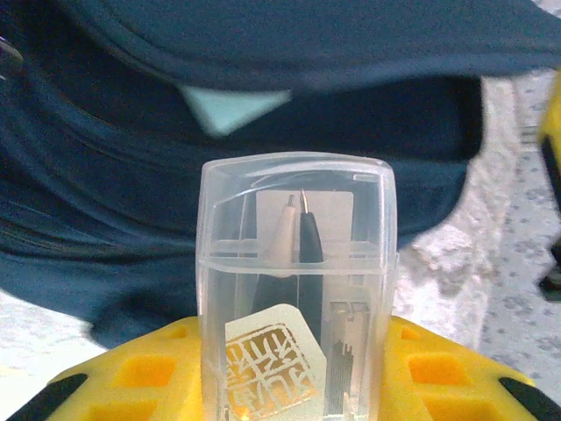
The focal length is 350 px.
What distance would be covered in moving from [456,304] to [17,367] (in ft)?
1.79

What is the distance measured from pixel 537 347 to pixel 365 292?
28.17 inches

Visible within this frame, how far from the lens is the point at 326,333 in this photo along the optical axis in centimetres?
7.5

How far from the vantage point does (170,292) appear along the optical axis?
0.17 meters

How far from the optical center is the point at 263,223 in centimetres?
7.7

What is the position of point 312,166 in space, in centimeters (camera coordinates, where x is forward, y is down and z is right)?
(7.9, -1.0, 0.6)

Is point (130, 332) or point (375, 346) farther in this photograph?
point (130, 332)

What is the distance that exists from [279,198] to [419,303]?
42.8 cm

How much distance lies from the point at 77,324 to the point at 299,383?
0.16 m

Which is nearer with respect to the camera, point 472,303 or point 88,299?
point 88,299

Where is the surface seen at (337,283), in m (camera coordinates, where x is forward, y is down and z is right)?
(0.077, 0.016, 0.012)

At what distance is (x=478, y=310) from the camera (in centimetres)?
60.4

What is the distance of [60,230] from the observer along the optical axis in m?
0.14

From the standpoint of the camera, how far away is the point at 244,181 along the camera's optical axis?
0.08m

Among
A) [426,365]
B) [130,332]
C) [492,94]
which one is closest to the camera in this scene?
[426,365]

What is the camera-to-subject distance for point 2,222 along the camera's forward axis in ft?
0.44

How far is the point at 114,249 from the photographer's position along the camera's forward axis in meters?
0.15
